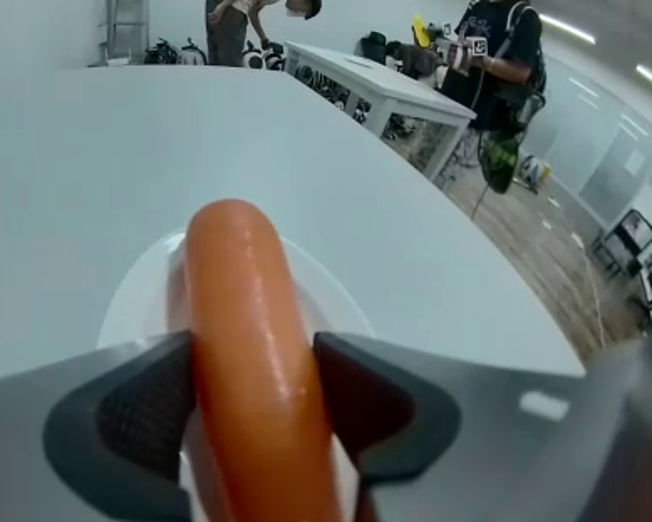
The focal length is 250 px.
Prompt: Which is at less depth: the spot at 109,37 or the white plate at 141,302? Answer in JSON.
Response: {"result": "white plate at 141,302"}

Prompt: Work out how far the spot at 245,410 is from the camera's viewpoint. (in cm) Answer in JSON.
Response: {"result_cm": 7.8}

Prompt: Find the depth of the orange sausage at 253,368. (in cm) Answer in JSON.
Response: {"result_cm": 8.8}

